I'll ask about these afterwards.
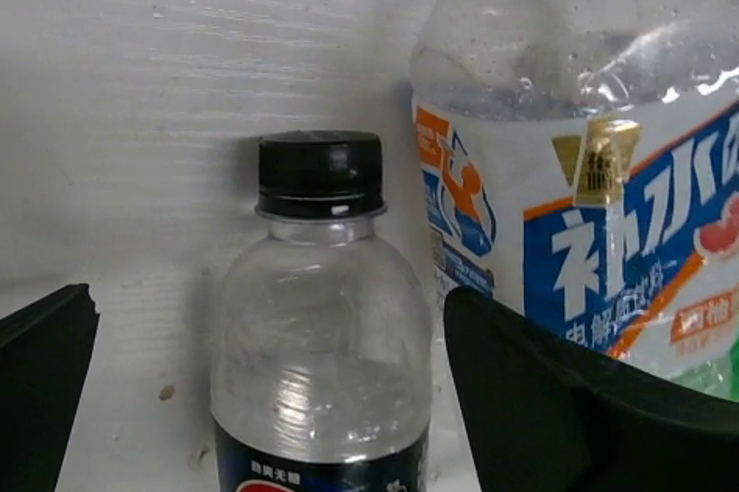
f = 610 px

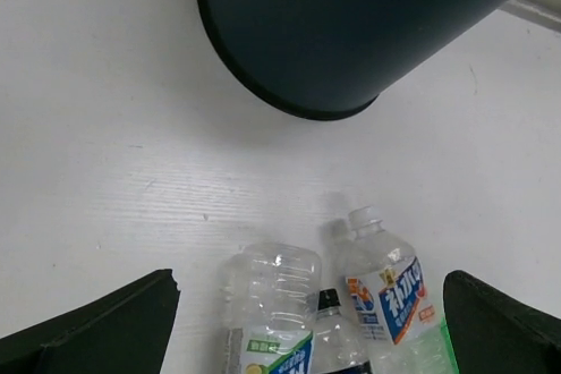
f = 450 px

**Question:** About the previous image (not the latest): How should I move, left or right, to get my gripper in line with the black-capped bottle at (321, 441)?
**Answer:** right

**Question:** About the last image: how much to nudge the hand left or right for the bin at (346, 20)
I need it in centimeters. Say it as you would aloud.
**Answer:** two centimetres to the right

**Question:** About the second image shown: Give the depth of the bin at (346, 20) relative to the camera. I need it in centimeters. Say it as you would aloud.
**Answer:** thirty-three centimetres

